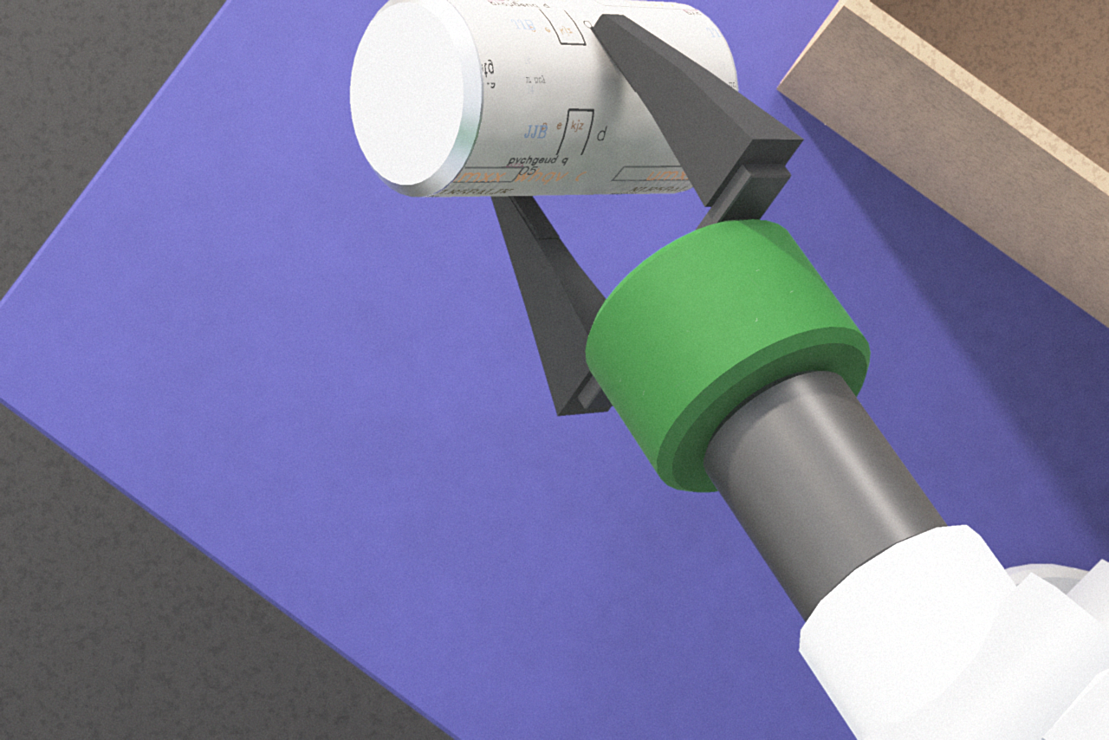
Operator: closer one? the spot at (329,368) / the can seen at (516,98)
A. the can seen at (516,98)
B. the spot at (329,368)
Robot: A
Operator: For the spot at (1100,32) and the spot at (768,549), whose distance to the camera is larger?
A. the spot at (1100,32)
B. the spot at (768,549)
Robot: A
Operator: Depth of the spot at (761,571) from the viewer?
A. 540.4 cm
B. 51.6 cm
C. 113.0 cm
D. 247.1 cm
Robot: C
